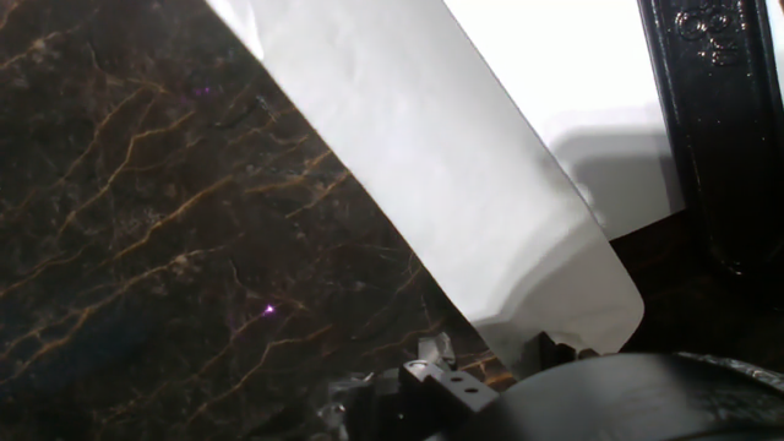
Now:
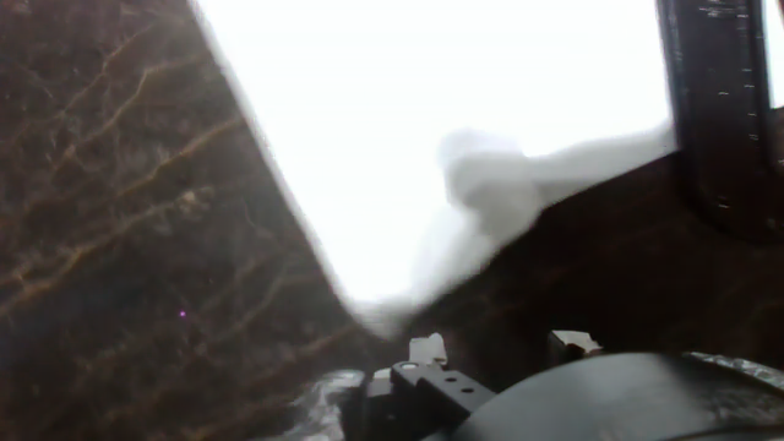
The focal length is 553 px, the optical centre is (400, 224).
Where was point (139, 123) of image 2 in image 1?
[130, 188]
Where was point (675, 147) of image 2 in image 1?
[683, 206]
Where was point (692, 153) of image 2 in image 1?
[702, 214]
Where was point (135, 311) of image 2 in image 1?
[139, 366]
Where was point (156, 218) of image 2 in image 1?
[152, 280]
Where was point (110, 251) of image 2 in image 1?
[113, 310]
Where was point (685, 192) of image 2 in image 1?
[698, 254]
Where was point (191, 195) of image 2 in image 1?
[183, 258]
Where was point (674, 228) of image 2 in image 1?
[686, 292]
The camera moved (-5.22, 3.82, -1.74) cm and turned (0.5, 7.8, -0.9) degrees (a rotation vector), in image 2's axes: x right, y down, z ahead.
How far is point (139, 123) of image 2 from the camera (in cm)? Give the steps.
Same point in image 1: (130, 188)
Lens distortion: small
Corrected for the turn = (130, 188) rotated by (-0.5, -7.8, 0.9) degrees = (30, 185)
Disparity in x = 30 - 139 = -109 px
Pixels from centre = 30 - 400 = -370 px
Depth = (focal length * move right - pixels from centre * move ahead) / disparity = (553 * (-5.22) - (-370) * (-1.74)) / (-109) = (-2886.66 - 643.8) / (-109) = -3530.46 / (-109) = 32.4 cm
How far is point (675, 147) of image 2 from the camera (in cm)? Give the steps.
Same point in image 1: (683, 206)
Lens distortion: small
Corrected for the turn = (683, 206) rotated by (-0.5, -7.8, 0.9) degrees = (594, 215)
Disparity in x = 594 - 675 = -81 px
Pixels from centre = 594 - 400 = 194 px
Depth = (focal length * move right - pixels from centre * move ahead) / disparity = (553 * (-5.22) - 194 * (-1.74)) / (-81) = (-2886.66 - (-337.56)) / (-81) = -2549.1 / (-81) = 31.5 cm
